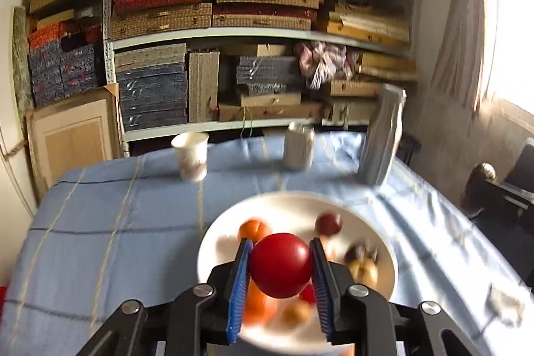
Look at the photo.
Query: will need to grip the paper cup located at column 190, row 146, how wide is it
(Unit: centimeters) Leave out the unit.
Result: 5.9
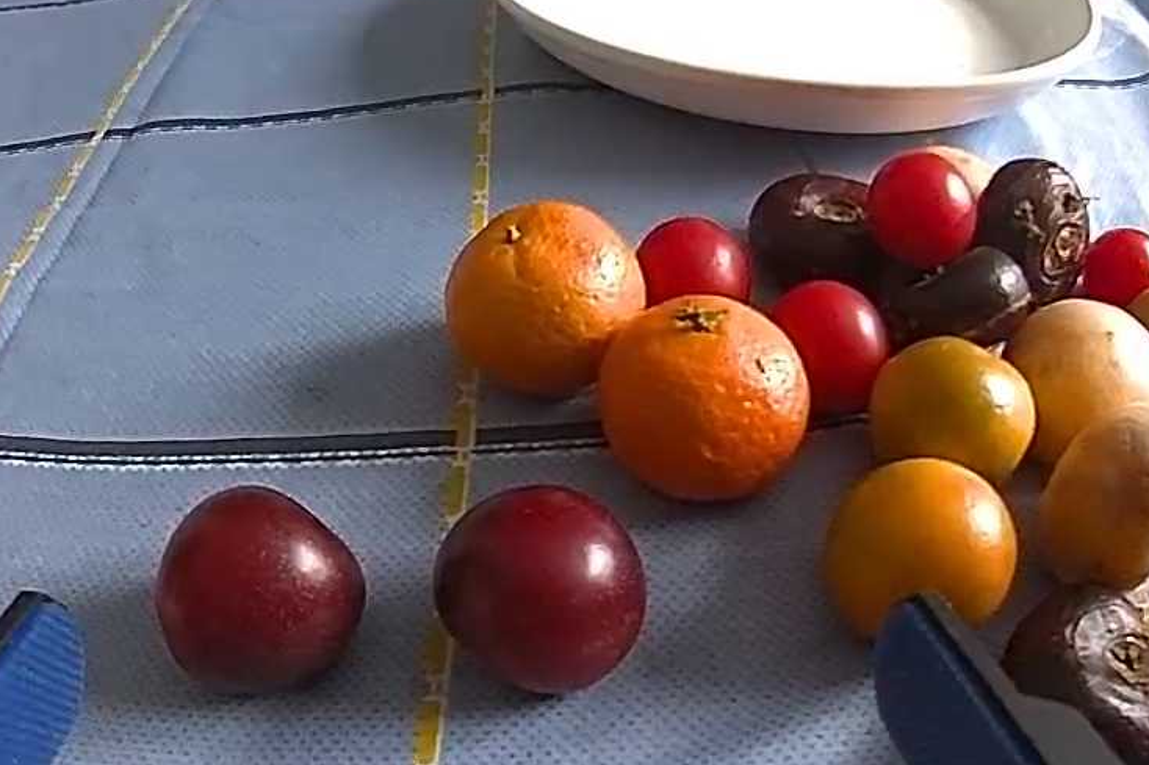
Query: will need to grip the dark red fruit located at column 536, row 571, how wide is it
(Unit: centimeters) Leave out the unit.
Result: 3.8
